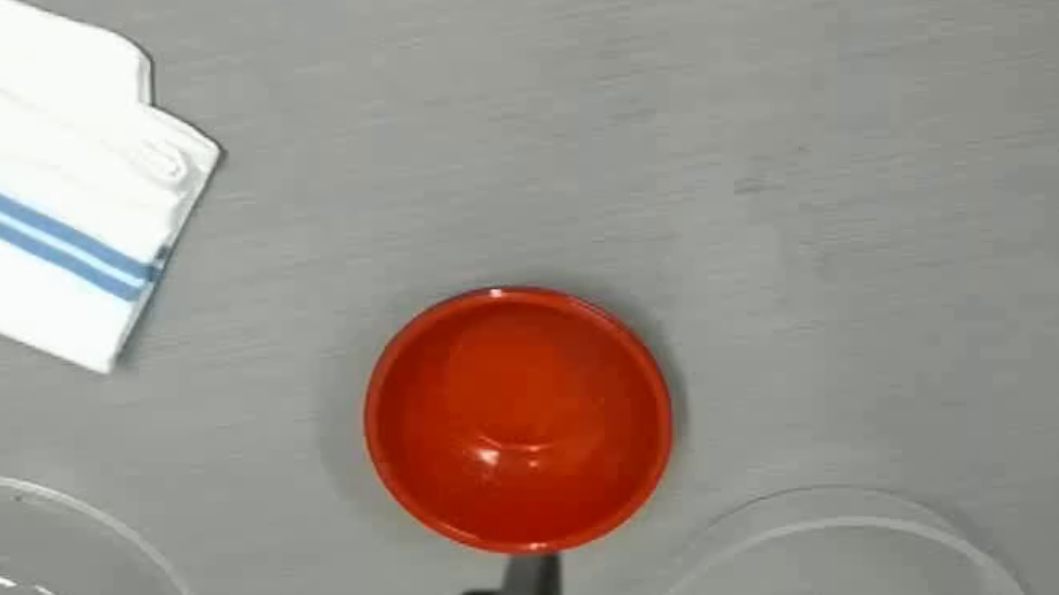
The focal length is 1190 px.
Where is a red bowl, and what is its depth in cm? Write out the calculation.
Pixel: (516, 416)
Edges: (364, 420), (671, 420)
Size in pixels = 671 - 364 = 307 px
Physical size: about 16.6 cm
Depth = focal length * physical size / size in pixels = 1190 * 16.6 / 307 = 64.3 cm
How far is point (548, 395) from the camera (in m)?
0.672
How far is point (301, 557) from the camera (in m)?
0.745
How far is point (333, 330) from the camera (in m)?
0.659
